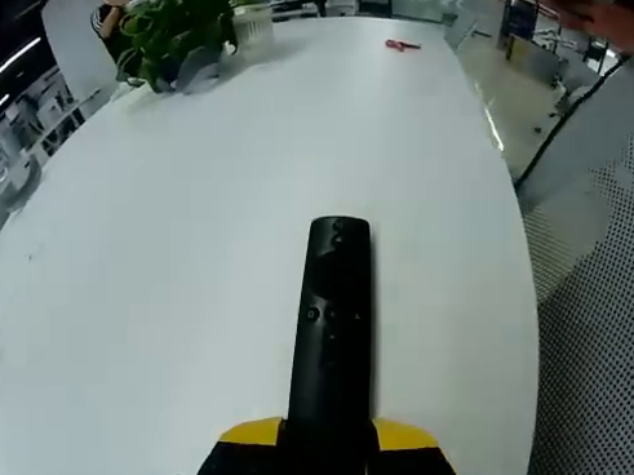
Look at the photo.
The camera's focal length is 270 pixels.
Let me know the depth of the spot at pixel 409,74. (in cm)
The depth is 38.3 cm.
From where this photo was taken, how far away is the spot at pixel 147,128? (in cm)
I'd estimate 37.5 cm.
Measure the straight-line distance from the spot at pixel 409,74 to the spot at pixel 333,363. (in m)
I get 0.458 m.
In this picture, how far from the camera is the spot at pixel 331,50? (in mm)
It's about 505 mm away.
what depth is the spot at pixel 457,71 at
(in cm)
That's 41.3 cm.
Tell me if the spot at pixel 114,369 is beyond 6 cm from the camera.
yes
